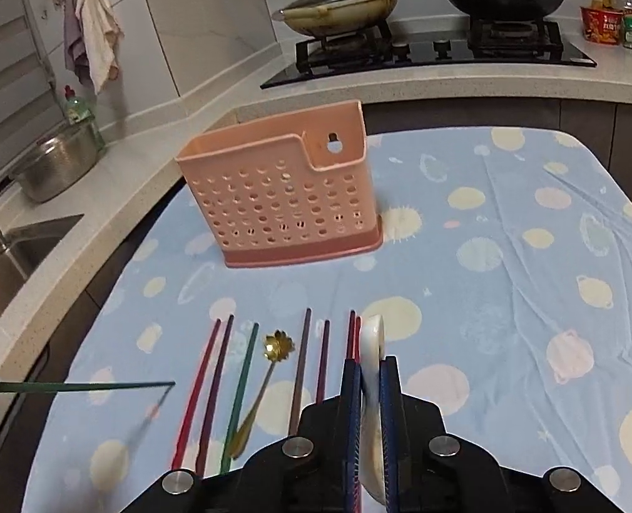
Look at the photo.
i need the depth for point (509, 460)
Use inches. 8.1 inches
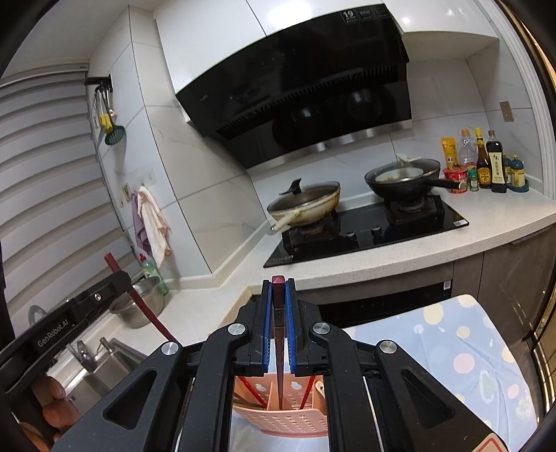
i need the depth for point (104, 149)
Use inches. 28.6 inches
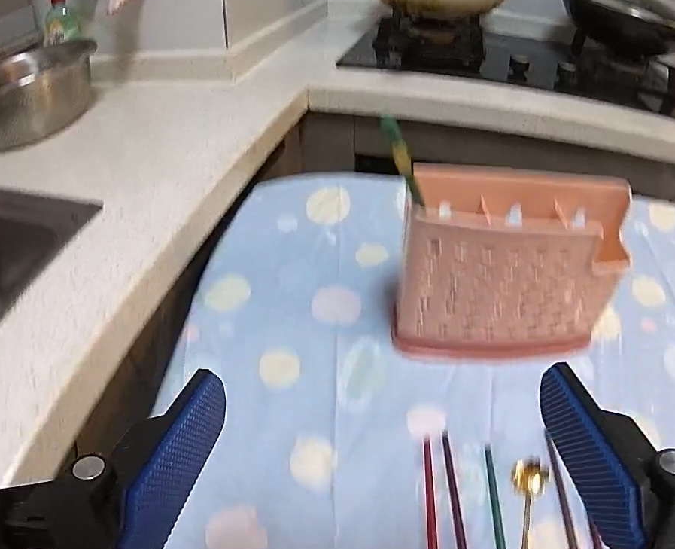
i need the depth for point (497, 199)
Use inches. 13.4 inches
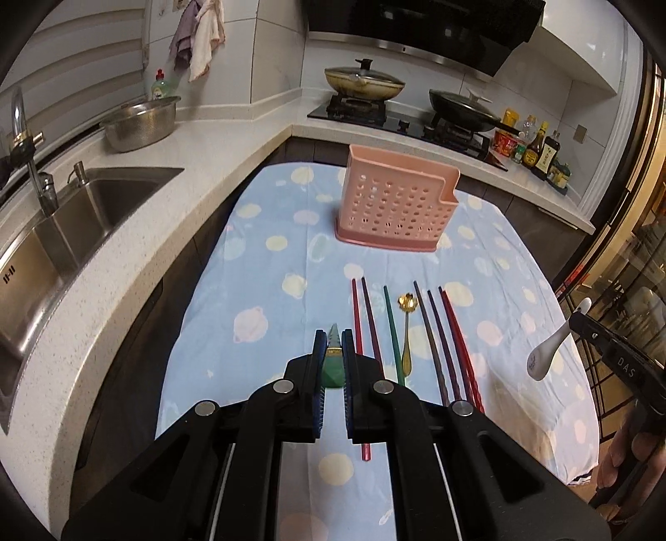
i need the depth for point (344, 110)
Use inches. 32.9 inches
